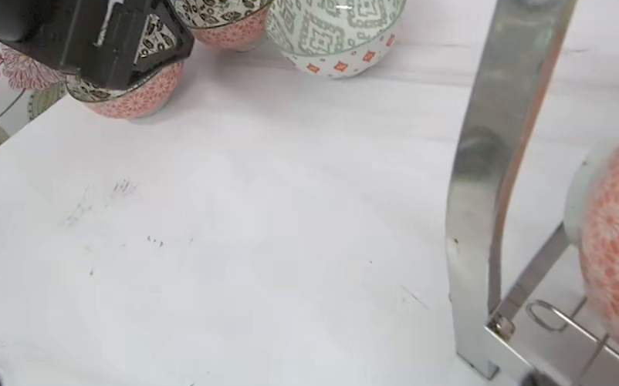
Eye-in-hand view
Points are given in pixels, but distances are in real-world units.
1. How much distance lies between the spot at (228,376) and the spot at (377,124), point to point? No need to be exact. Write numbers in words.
Two hundred two millimetres.
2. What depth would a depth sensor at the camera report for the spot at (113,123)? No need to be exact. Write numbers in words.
Four hundred ninety millimetres.
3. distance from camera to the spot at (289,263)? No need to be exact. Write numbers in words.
Three hundred sixty millimetres.
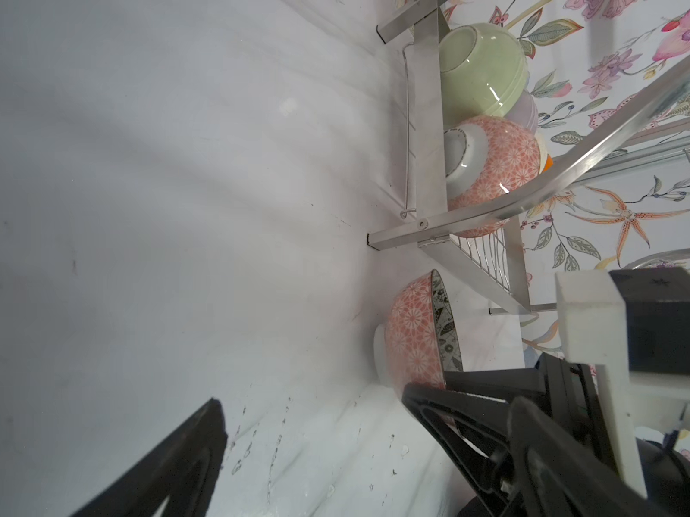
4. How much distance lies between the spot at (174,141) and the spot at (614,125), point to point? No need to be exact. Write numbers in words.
Two hundred forty-six millimetres.
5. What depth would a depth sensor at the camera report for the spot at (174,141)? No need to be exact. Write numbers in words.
One hundred fifty-four millimetres.
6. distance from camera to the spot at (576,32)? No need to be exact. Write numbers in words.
Four hundred sixty-five millimetres.
